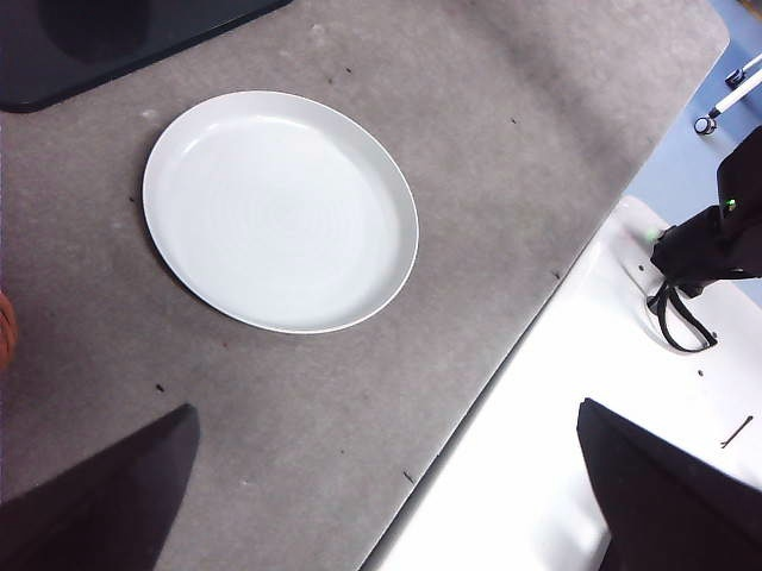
how much left or right till im lined up with the white plate at pixel (280, 209) -> 7.9 centimetres to the left
Moving forward 20 centimetres along where it's aimed, does the hand stay short of the white plate at pixel (280, 209)? -> yes
